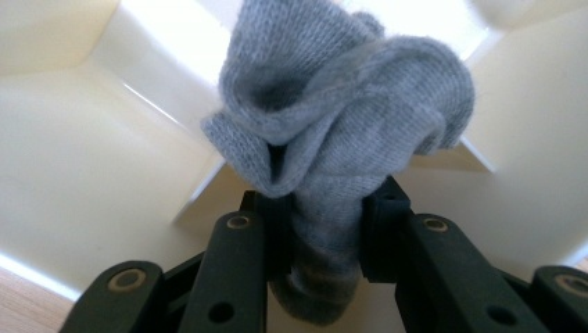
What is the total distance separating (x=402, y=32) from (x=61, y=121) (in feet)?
0.37

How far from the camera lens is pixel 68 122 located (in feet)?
0.28

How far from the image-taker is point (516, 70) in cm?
9.8

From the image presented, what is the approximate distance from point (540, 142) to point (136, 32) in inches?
5.13

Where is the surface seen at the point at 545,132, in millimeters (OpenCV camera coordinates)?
(67, -9, 80)

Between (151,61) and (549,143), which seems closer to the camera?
(549,143)

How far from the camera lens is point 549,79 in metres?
0.09

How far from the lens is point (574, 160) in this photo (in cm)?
7.1

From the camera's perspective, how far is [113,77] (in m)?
0.11

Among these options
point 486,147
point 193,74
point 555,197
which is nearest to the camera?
point 555,197

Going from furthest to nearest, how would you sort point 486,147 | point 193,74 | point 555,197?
point 193,74, point 486,147, point 555,197

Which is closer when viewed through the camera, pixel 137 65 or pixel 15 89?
pixel 15 89

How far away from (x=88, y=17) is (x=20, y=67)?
0.082ft

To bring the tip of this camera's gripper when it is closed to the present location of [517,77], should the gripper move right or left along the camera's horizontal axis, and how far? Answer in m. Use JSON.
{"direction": "right", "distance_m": 0.063}

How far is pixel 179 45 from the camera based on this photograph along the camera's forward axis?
0.11 meters

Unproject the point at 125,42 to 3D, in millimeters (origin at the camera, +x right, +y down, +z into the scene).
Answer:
(-60, -44, 107)

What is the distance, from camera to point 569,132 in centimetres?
7.5

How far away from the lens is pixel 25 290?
144 mm

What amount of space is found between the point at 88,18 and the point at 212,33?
39mm

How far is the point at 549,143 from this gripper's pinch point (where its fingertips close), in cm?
6.8

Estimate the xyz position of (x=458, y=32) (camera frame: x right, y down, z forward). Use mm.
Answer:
(61, -50, 111)

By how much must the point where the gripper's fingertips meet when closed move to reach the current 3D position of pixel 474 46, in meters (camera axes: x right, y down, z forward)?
(0.060, -0.052, 0.001)

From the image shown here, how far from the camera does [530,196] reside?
2.95 inches

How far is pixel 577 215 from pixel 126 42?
0.458ft

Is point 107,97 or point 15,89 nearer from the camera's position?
point 15,89

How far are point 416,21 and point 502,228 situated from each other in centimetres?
7.6
